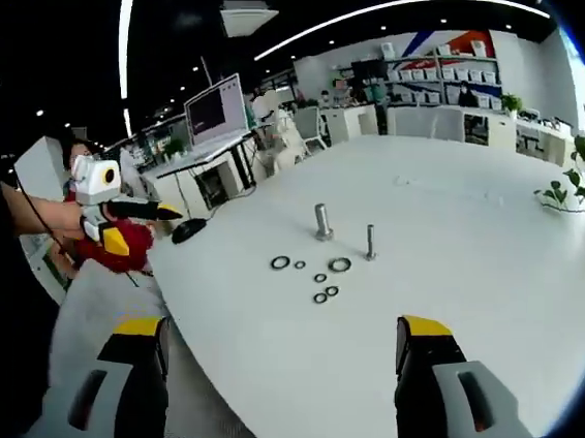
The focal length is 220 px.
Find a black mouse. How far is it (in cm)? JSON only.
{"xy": [193, 225], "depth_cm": 58.7}
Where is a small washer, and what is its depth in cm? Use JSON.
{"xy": [280, 261], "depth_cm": 38.5}
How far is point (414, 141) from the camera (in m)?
0.800
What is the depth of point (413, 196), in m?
0.428
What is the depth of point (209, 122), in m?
0.880
